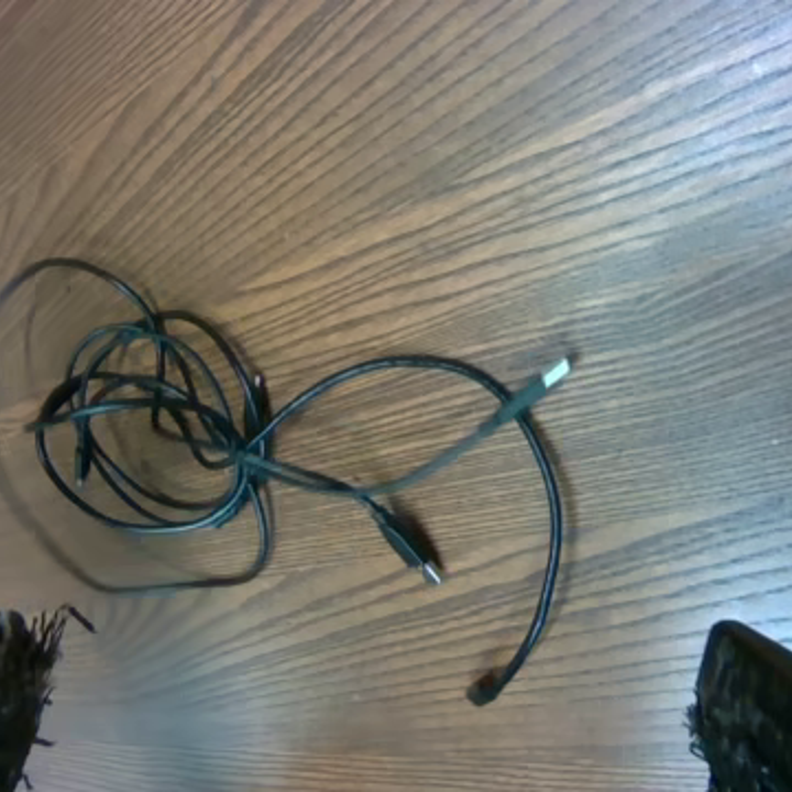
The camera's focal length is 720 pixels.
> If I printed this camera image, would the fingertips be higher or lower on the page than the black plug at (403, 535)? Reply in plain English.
In the camera image, the fingertips appear lower than the black plug at (403, 535).
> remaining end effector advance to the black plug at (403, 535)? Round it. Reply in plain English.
Close to 23 centimeters.
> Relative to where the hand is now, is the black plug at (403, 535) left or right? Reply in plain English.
Going by the photo, right.
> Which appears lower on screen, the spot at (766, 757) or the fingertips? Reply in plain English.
In the photo, the spot at (766, 757) appears lower than the fingertips.
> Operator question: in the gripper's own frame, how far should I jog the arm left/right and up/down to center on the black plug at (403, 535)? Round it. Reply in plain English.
It's 1 centimeter right and 15 centimeters down in the gripper's frame.
